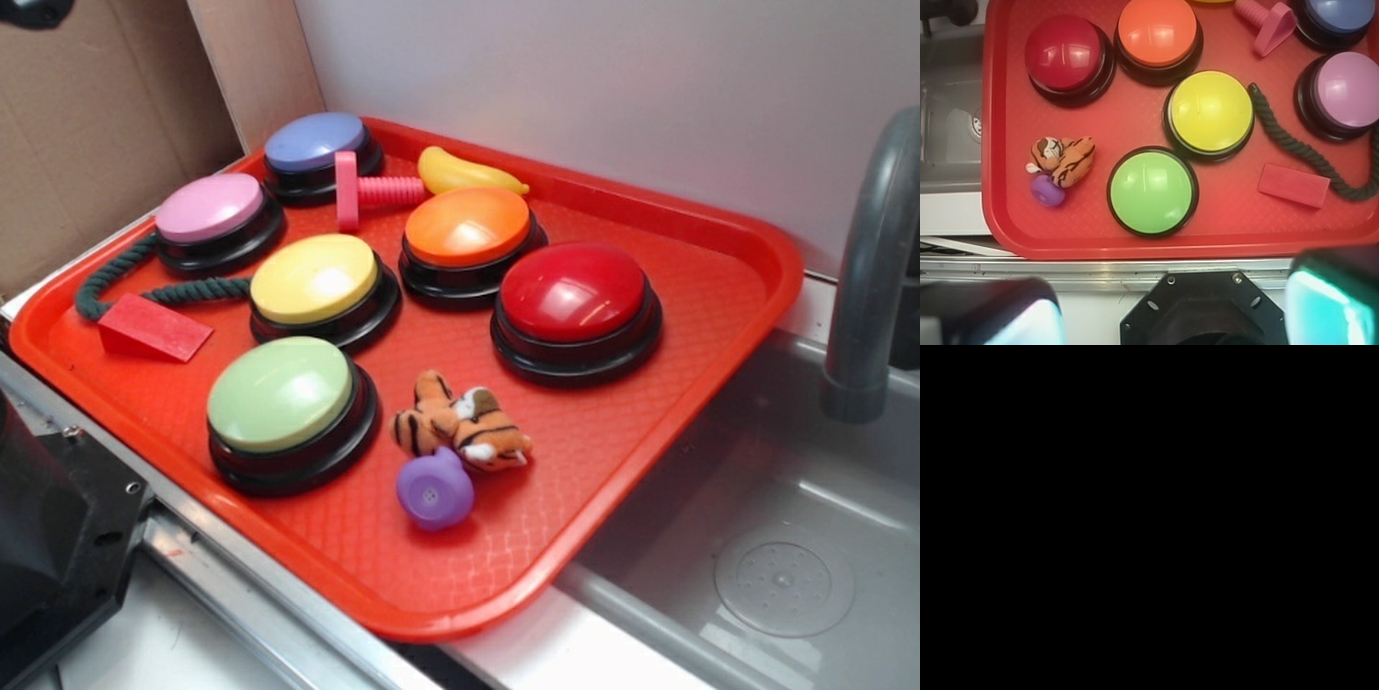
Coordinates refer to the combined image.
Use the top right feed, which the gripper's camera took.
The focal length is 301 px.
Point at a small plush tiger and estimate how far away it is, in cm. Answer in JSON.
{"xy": [1066, 156], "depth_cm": 26.5}
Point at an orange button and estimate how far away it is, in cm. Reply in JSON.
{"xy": [1158, 29], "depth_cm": 25.6}
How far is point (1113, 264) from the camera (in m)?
0.28
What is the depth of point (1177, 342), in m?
0.20
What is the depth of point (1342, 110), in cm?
26.2
